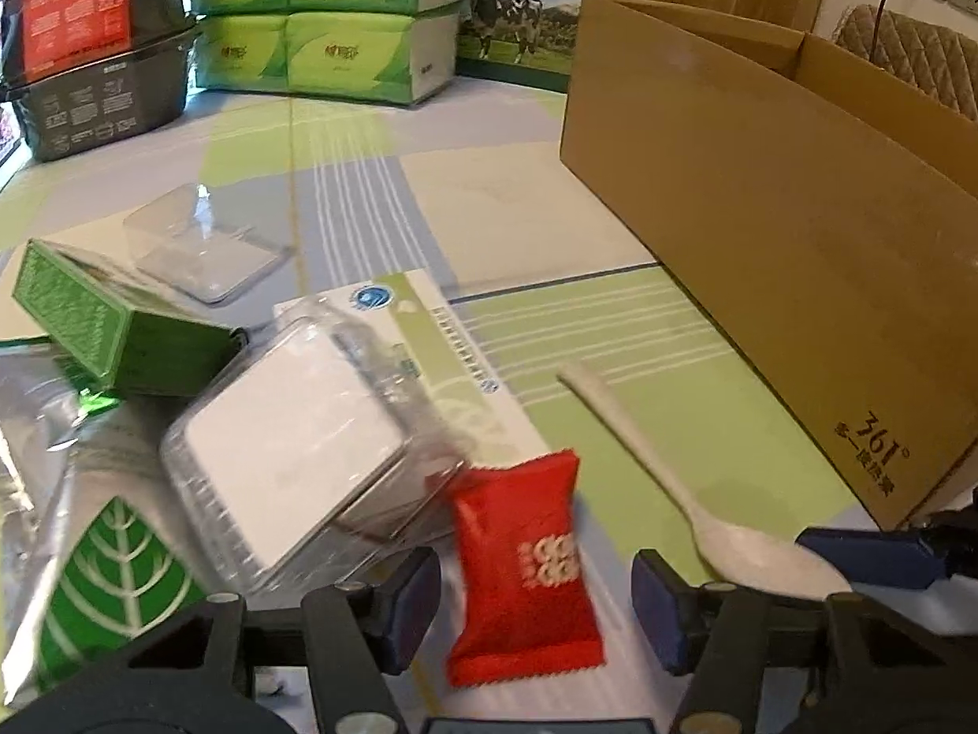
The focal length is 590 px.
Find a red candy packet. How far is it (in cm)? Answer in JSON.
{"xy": [522, 570], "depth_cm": 15.6}
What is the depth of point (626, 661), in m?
0.167
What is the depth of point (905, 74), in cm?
60.6
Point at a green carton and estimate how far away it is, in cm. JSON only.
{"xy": [109, 326], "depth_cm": 16.4}
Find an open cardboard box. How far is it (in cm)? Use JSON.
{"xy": [826, 247], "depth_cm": 20.5}
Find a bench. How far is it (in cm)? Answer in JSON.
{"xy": [362, 151], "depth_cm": 37.7}
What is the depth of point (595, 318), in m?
0.279
